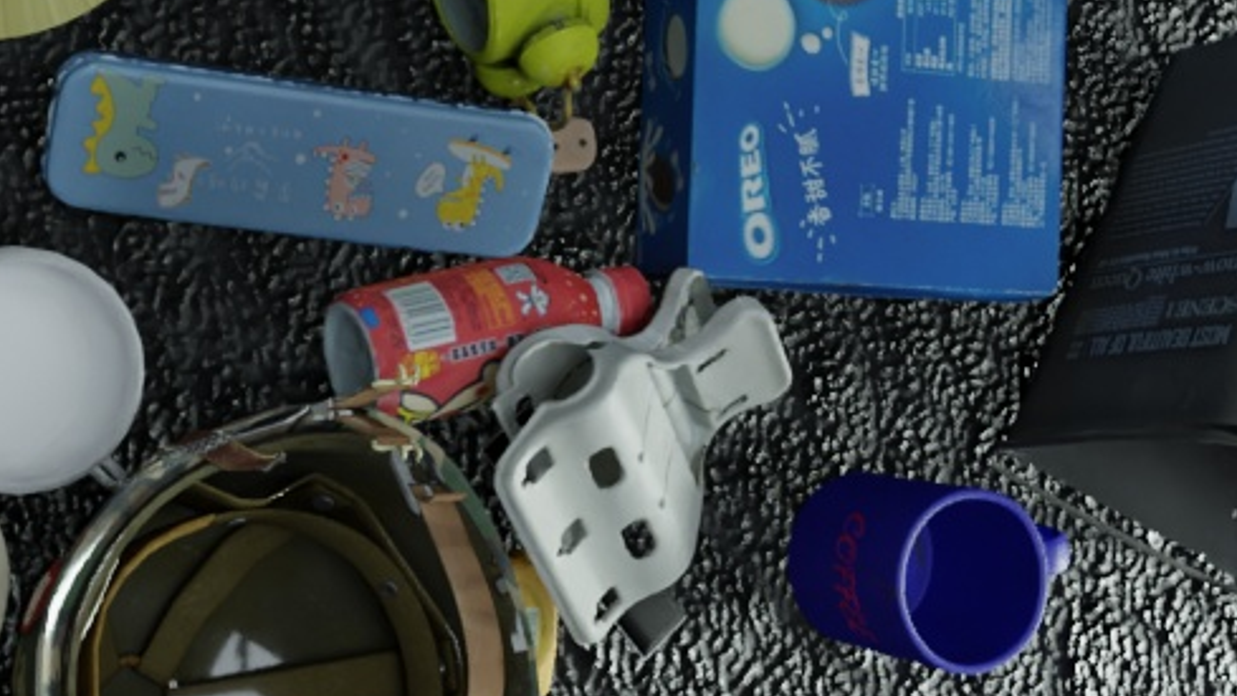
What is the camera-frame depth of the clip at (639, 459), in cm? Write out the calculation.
Opposite edges: (672, 272), (672, 632)
Actual span parallel to the image plane ~ 14.9 cm
Span in the image = 632 - 272 = 360 px
Focal length ~ 2320 px
Distance = focal length * actual span / span in the image = 2320 * 14.9 / 360 = 96.0 cm
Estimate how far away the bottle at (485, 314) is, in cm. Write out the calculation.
Opposite edges: (325, 364), (654, 297)
Actual span parallel to the image plane ~ 14.1 cm
Span in the image = sqrt((654 - 325)**2 + (364 - 297)**2) = 336 px
Distance = focal length * actual span / span in the image = 2320 * 14.1 / 336 = 97.4 cm
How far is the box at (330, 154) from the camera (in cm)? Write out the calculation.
Opposite edges: (46, 125), (546, 196)
Actual span parallel to the image plane ~ 20.4 cm
Span in the image = sqrt((546 - 46)**2 + (196 - 125)**2) = 505 px
Distance = focal length * actual span / span in the image = 2320 * 20.4 / 505 = 93.7 cm
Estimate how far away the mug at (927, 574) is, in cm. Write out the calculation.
Opposite edges: (790, 532), (1046, 603)
Actual span parallel to the image plane ~ 11.9 cm
Span in the image = sqrt((1046 - 790)**2 + (603 - 532)**2) = 266 px
Distance = focal length * actual span / span in the image = 2320 * 11.9 / 266 = 103.8 cm
